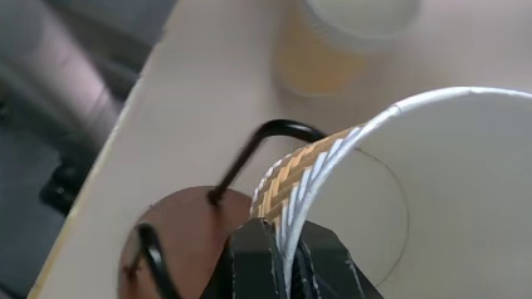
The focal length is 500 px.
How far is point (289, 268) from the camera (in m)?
0.07
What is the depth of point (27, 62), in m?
0.44
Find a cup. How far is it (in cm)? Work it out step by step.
Location: (323, 52)
Opposite edges: (293, 2), (404, 31)
Span in pixels = sqrt((404 - 293)^2 + (31 - 2)^2) = 115 px
Real span ≈ 6.4 cm
Depth = focal length * real span / span in pixels = 500 * 6.4 / 115 = 27.8 cm
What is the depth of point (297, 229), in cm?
7.7
